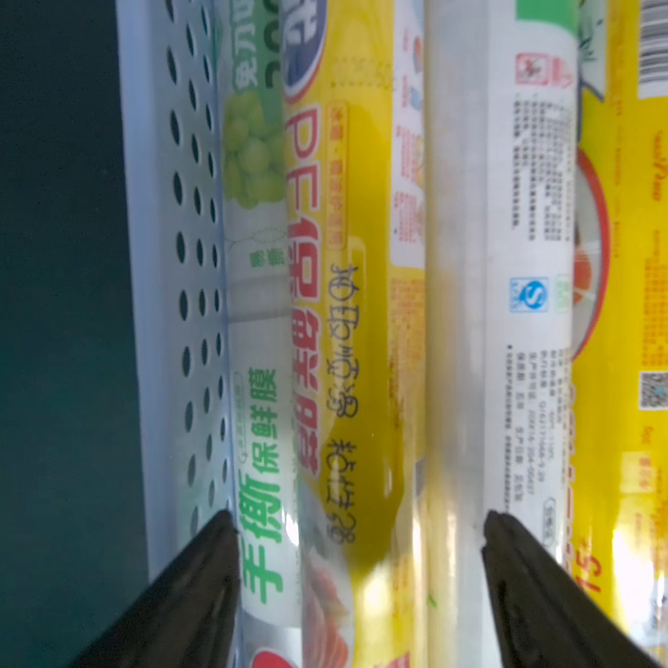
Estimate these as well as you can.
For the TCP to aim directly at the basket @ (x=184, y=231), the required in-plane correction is 52 mm left and 62 mm up.
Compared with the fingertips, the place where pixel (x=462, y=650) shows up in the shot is lower.
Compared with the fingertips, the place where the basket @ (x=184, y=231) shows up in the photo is higher.
